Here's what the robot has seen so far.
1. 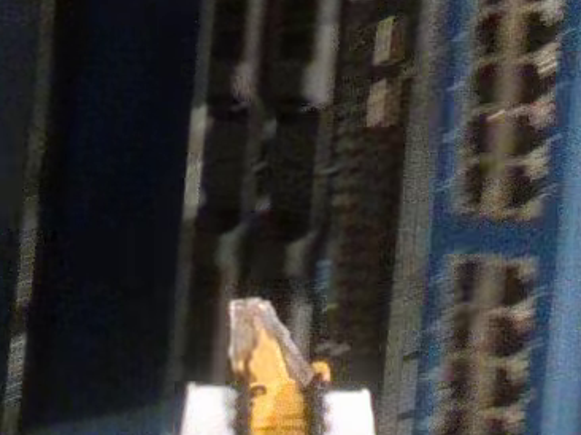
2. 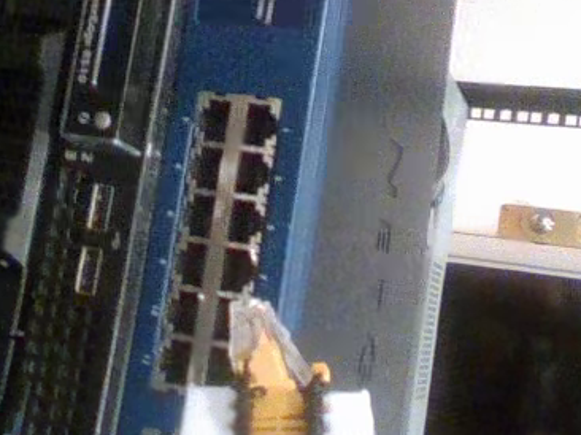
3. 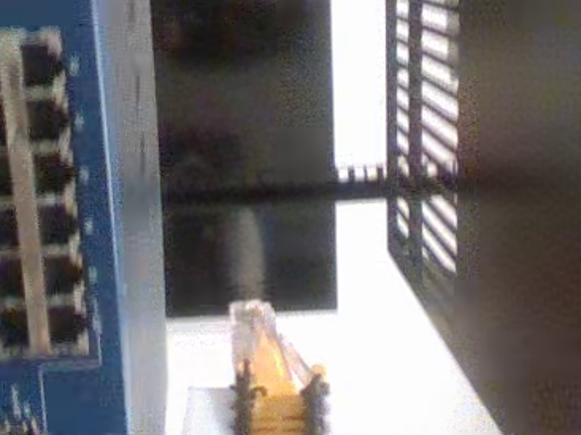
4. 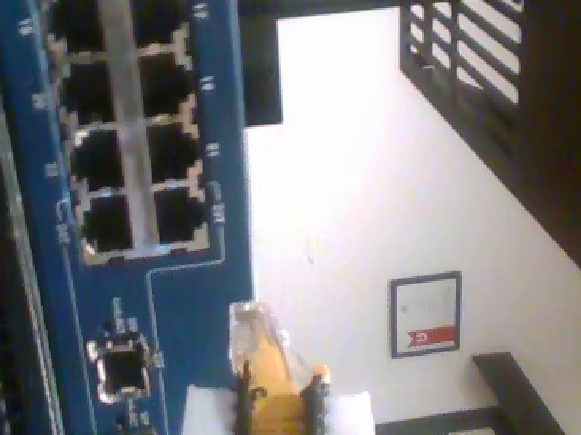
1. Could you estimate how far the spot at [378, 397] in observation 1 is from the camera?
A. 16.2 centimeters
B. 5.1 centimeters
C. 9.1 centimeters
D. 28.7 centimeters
D.
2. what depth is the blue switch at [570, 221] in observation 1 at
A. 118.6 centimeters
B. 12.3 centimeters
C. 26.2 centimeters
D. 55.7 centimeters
C.
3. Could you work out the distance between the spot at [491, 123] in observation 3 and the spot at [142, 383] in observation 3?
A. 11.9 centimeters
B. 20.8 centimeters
B.
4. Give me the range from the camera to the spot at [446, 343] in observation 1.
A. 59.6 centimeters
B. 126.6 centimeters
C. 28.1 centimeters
C.
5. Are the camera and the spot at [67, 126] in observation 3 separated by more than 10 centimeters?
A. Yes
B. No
A.
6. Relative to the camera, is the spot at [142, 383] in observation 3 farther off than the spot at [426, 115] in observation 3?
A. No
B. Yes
A.
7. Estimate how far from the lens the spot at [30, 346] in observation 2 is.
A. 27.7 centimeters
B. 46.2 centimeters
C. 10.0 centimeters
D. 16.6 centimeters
A.
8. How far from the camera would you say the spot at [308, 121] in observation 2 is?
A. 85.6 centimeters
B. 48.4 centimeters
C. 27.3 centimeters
C.
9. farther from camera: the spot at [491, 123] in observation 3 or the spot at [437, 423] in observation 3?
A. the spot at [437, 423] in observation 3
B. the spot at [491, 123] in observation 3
A.
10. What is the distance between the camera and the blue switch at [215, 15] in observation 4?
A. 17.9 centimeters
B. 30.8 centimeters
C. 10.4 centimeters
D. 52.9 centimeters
A.
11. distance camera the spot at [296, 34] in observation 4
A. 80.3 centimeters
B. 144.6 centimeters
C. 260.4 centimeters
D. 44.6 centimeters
C.
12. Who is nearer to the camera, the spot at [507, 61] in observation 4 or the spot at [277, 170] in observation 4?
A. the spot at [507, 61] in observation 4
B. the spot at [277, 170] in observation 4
A.
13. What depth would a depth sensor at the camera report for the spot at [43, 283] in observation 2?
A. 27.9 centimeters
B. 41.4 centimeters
A.
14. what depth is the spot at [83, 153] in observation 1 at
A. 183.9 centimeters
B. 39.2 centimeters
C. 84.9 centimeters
B.
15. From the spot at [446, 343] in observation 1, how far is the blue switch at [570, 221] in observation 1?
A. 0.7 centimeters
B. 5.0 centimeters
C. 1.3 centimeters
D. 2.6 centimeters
B.
